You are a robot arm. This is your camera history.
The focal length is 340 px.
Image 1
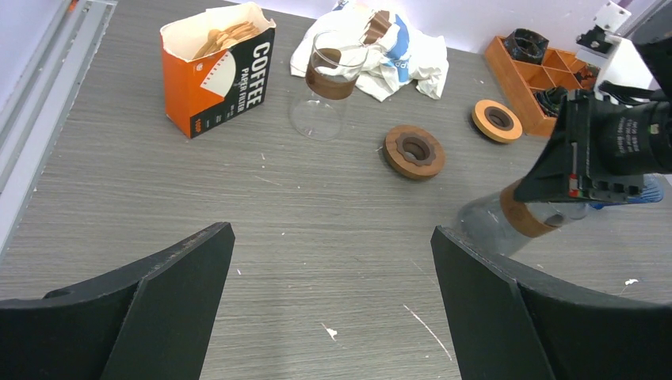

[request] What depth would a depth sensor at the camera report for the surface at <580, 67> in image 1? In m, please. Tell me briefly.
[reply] Maybe 0.835 meters.
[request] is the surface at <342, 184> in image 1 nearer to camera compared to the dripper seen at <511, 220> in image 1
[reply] no
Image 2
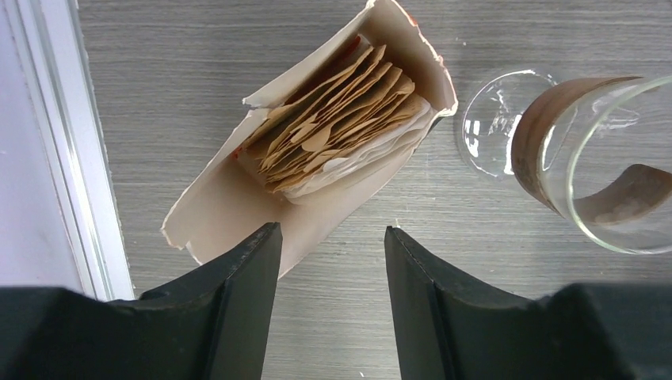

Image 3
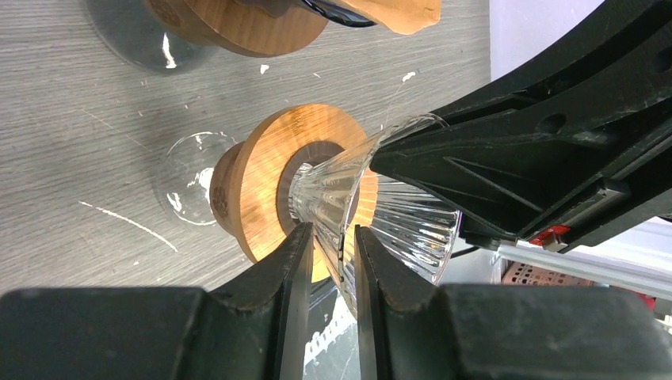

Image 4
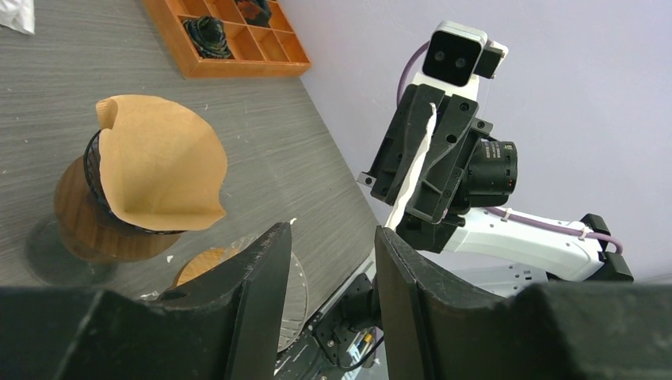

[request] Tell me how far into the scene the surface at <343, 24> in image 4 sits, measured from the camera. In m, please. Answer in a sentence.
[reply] The depth is 0.786 meters.
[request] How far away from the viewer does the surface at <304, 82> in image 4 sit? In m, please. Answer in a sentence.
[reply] It's 0.867 meters away.
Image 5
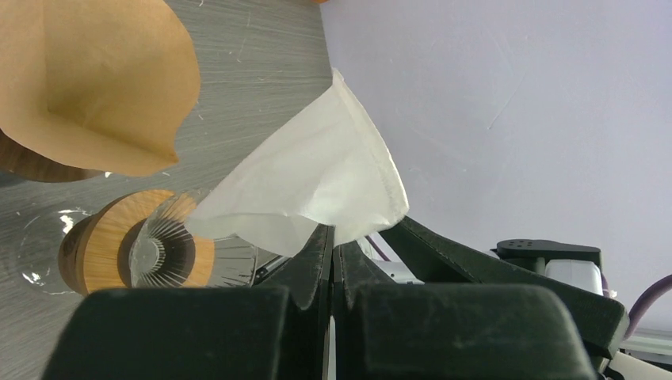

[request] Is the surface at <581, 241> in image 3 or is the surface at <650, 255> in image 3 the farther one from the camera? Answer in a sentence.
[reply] The surface at <650, 255> in image 3 is further.
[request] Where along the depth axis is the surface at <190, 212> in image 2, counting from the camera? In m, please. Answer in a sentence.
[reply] I'd say 0.153 meters.
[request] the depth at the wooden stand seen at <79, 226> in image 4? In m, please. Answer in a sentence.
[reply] It's 0.249 meters away.
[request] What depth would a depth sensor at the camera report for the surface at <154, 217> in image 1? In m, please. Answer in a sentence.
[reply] It's roughly 0.387 meters from the lens.
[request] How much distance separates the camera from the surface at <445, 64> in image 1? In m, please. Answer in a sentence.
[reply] It's 0.634 meters away.
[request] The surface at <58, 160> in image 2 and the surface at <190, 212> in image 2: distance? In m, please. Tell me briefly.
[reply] About 0.255 meters apart.
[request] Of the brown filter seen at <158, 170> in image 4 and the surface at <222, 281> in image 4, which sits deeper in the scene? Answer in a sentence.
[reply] My answer is the brown filter seen at <158, 170> in image 4.
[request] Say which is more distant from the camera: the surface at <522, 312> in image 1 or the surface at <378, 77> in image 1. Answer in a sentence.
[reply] The surface at <378, 77> in image 1 lies farther out.
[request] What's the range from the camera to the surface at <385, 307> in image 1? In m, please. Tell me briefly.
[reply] 0.404 meters, roughly.
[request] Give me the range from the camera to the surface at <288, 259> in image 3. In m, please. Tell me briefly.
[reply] 0.100 meters from the camera.
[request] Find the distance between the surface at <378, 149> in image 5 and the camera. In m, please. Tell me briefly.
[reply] Approximately 0.164 meters.
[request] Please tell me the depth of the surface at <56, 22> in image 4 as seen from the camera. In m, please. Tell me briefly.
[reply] Somewhere near 0.442 meters.
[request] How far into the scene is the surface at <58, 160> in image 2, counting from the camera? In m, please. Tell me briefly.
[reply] Somewhere near 0.315 meters.
